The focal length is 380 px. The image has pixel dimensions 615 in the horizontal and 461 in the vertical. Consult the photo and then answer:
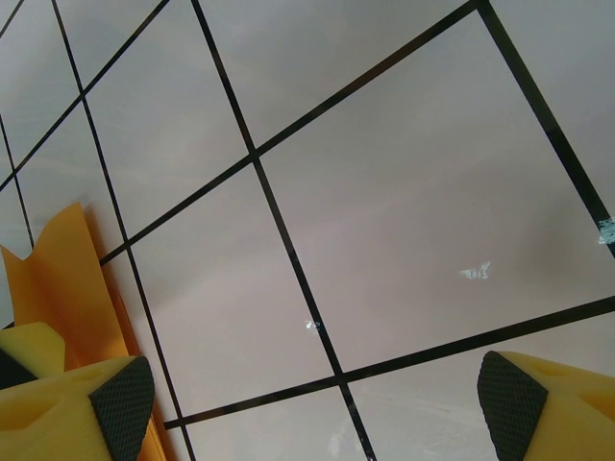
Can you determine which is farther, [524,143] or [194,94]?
[194,94]

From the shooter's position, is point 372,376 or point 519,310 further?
point 372,376

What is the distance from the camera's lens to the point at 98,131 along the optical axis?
22.5cm

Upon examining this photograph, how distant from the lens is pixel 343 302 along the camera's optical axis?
0.148 metres

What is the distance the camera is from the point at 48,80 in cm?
25.1

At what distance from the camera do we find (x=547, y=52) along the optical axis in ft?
0.369

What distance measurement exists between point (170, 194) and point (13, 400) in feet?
0.449

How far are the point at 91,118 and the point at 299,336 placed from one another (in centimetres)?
18.4

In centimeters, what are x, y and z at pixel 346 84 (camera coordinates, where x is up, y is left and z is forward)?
(5.8, -1.5, 14.5)

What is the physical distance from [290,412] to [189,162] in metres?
0.125

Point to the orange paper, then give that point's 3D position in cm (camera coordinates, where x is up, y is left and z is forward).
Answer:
(67,279), at (-2.8, 14.8, 23.3)

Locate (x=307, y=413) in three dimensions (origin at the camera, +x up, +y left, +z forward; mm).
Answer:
(-75, 0, 158)

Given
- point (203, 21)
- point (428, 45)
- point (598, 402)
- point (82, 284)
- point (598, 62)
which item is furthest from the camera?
point (82, 284)

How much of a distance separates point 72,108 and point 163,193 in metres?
0.103

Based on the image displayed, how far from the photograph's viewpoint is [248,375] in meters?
0.173

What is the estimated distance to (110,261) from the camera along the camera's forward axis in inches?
8.74

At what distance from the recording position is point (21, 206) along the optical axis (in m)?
0.275

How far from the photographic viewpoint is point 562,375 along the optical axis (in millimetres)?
75
